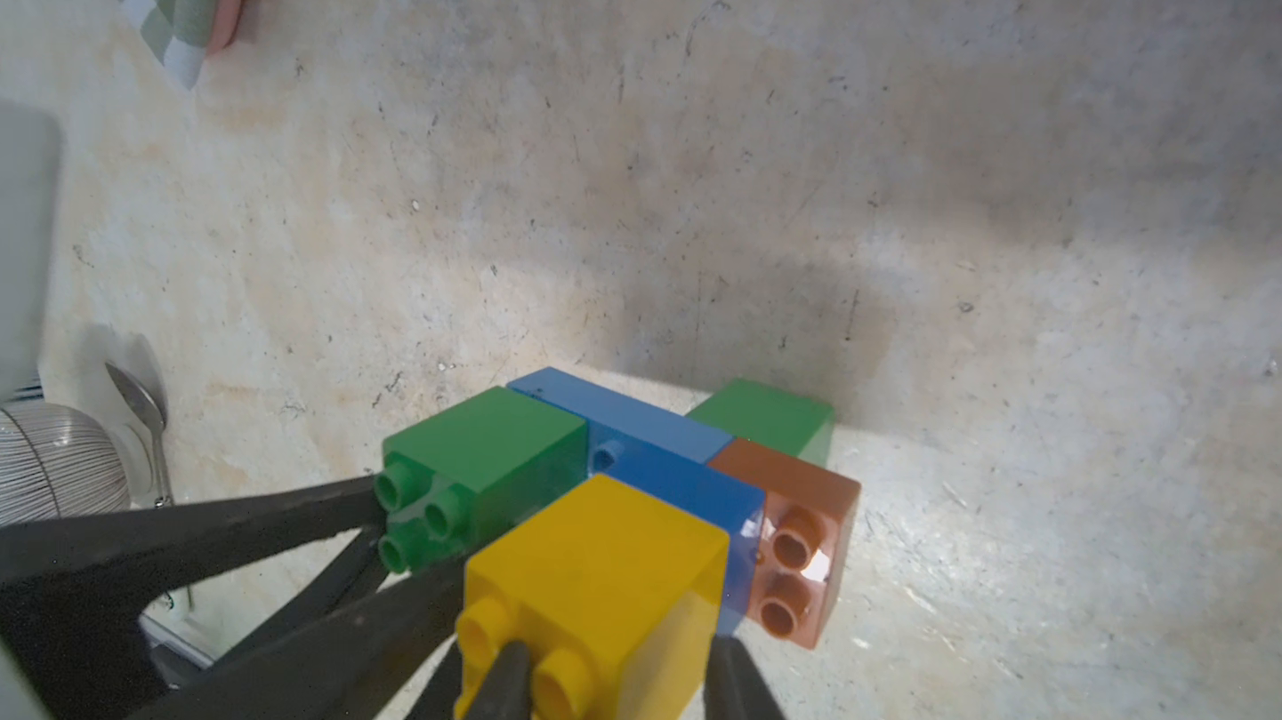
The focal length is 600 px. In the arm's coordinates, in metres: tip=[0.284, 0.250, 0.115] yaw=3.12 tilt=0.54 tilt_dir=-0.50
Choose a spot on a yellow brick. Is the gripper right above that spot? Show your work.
Yellow brick: at (598, 567)
Going straight down, the gripper lands at: (633, 652)
Error right in the picture ≈ -0.006 m
Error up in the picture ≈ 0.012 m
Picture right, in the arm's axes = (cos(yaw), sin(yaw)) = (cos(3.12), sin(3.12)) = (-1.000, 0.022)
Picture up, in the arm's axes = (-sin(yaw), cos(yaw)) = (-0.022, -1.000)
Move = error right × picture right + error up × picture up = -0.006 × (-1.000, 0.022) + 0.012 × (-0.022, -1.000) = (0.006, -0.012) m
New position = tip + move = (0.284, 0.250) + (0.006, -0.012) = (0.290, 0.238) m
Distance to move = √(0.006² + (-0.012)²) = 0.013 m
Lined up (within 0.02 m)? 0.013 < 0.02, so yes
